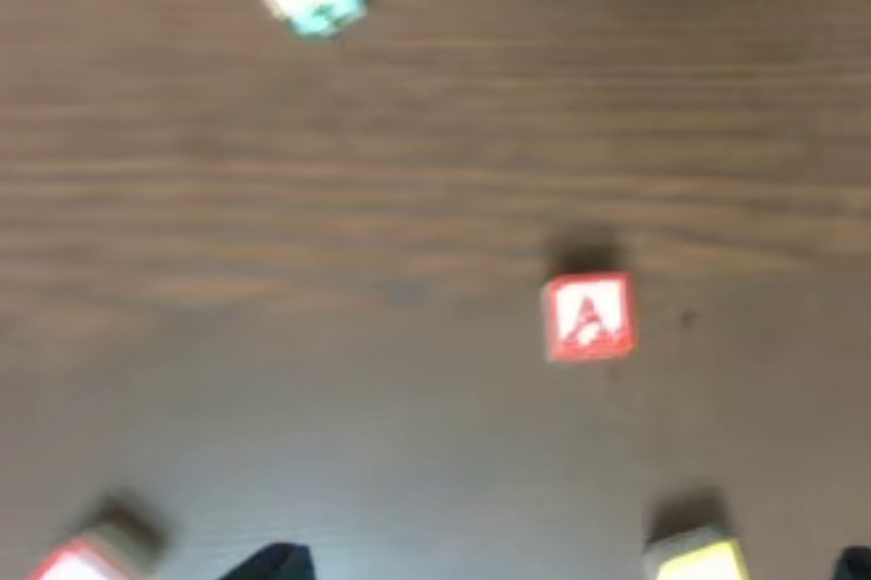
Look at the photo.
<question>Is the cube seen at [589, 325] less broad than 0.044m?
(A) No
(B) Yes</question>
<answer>B</answer>
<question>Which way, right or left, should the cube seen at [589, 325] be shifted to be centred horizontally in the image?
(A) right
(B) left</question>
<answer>B</answer>
